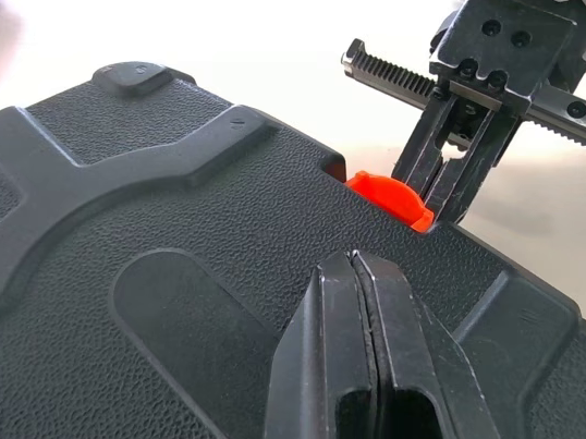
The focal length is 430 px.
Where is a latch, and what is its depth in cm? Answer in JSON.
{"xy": [388, 194], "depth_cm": 13.2}
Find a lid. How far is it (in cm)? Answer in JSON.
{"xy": [133, 199], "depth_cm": 12.3}
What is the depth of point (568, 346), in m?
0.106
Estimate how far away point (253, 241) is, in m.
0.116
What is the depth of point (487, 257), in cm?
11.9
